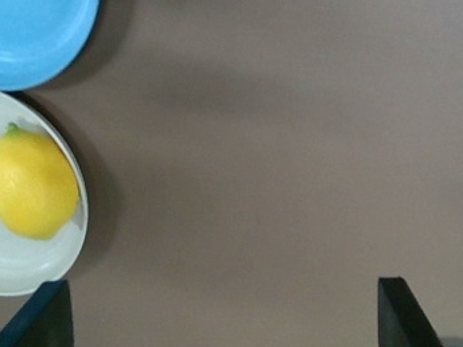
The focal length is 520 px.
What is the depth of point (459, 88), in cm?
33.6
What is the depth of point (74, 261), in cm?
43.2
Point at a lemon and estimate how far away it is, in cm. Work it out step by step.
Location: (31, 182)
Endpoints: (3, 221), (57, 146)
Span in pixels = √((57 − 3)² + (221 − 146)²) = 92 px
Physical span ≈ 6.8 cm
Distance = focal length × physical span ÷ span in pixels = 520 × 6.8 ÷ 92 = 38.4 cm
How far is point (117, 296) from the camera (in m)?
0.468
